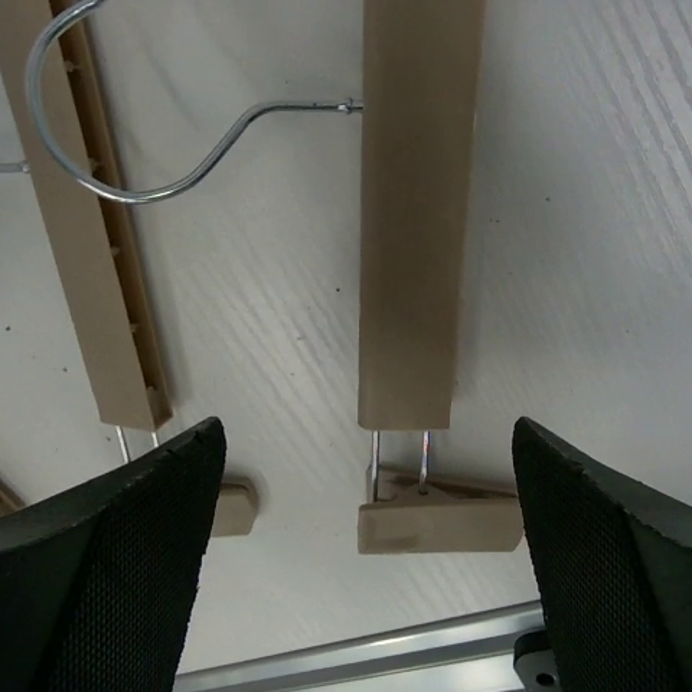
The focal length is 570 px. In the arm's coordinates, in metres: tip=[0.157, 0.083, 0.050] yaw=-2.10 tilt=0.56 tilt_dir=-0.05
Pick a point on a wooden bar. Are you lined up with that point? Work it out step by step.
Wooden bar: pixel (424, 43)
Going straight down, the gripper lands at: (389, 389)
Gap right in the picture ≈ 0.007 m
Gap up in the picture ≈ 0.092 m
Picture right, in the arm's axes = (cos(yaw), sin(yaw)) = (cos(-2.10), sin(-2.10)) = (-0.505, -0.863)
Picture up, in the arm's axes = (-sin(yaw), cos(yaw)) = (0.863, -0.505)
Move = gap right × picture right + gap up × picture up = 0.007 × (-0.505, -0.863) + 0.092 × (0.863, -0.505) = (0.076, -0.053) m
Target = tip + move = (0.157, 0.083) + (0.076, -0.053) = (0.233, 0.030) m
Distance to move = √(0.076² + (-0.053)²) = 0.093 m
Lined up (within 0.02 m)? 0.093 ≥ 0.02, so no
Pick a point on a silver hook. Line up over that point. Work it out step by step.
Silver hook: pixel (349, 107)
Going straight down, the gripper lands at: (389, 389)
Gap right in the picture ≈ -0.017 m
Gap up in the picture ≈ 0.079 m
Picture right, in the arm's axes = (cos(yaw), sin(yaw)) = (cos(-2.10), sin(-2.10)) = (-0.505, -0.863)
Picture up, in the arm's axes = (-sin(yaw), cos(yaw)) = (0.863, -0.505)
Move = gap right × picture right + gap up × picture up = -0.017 × (-0.505, -0.863) + 0.079 × (0.863, -0.505) = (0.077, -0.025) m
Target = tip + move = (0.157, 0.083) + (0.077, -0.025) = (0.234, 0.058) m
Distance to move = √(0.077² + (-0.025)²) = 0.081 m
Lined up before the move (within 0.02 m)? 0.081 ≥ 0.02, so no
